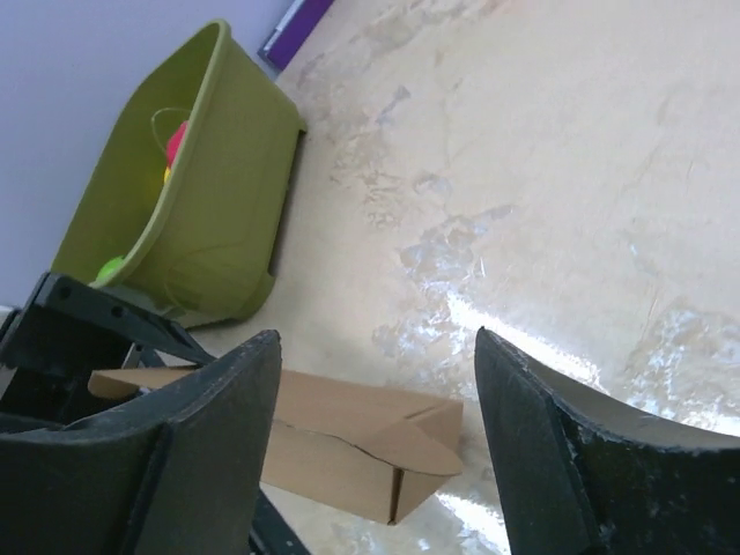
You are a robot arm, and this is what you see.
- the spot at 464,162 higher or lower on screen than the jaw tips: higher
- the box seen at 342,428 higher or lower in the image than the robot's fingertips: lower
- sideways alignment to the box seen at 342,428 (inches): left by 0.6
